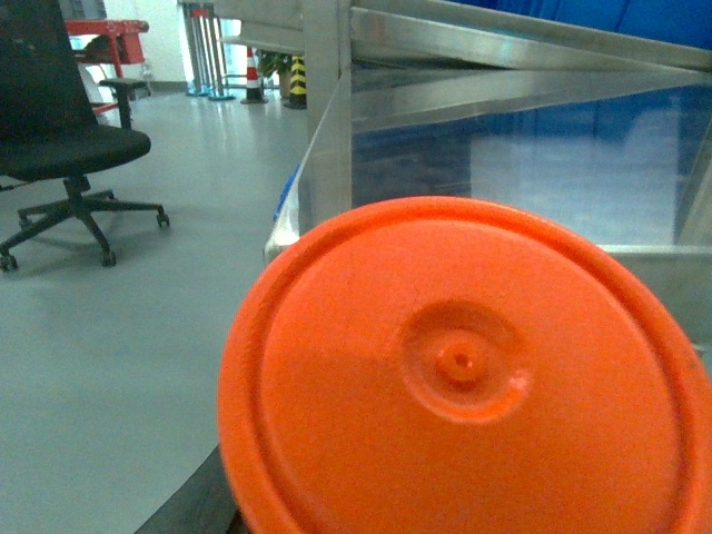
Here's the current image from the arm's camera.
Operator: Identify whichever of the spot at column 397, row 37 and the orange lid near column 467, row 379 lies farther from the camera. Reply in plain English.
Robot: Ranking the spot at column 397, row 37 and the orange lid near column 467, row 379 by depth, the farther comes out as the spot at column 397, row 37.
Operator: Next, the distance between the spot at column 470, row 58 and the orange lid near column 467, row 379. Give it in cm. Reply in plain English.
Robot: The segment joining the spot at column 470, row 58 and the orange lid near column 467, row 379 has a length of 70.0 cm.
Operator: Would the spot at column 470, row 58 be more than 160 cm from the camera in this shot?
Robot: no
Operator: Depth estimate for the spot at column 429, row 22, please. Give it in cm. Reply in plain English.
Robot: The spot at column 429, row 22 appears at a camera distance of 64.4 cm.
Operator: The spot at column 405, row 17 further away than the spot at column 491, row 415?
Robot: yes
